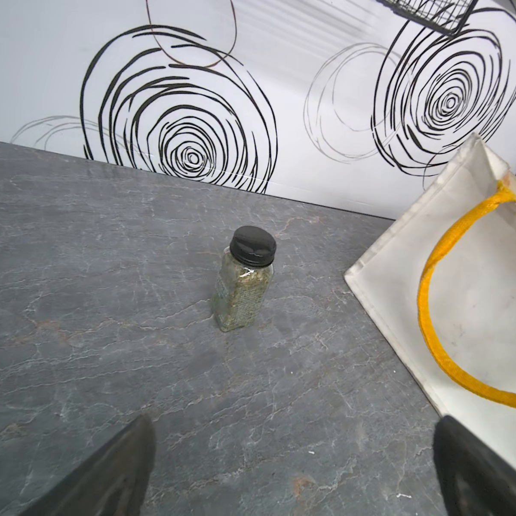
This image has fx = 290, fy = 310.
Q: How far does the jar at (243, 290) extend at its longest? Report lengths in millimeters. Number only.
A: 107
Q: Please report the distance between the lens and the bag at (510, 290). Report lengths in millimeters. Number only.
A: 309
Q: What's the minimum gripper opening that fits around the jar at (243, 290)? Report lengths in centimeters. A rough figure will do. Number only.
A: 5
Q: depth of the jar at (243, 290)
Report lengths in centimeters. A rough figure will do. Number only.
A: 27
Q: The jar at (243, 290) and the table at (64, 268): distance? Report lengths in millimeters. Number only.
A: 194
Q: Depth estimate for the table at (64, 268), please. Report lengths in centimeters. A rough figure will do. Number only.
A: 30
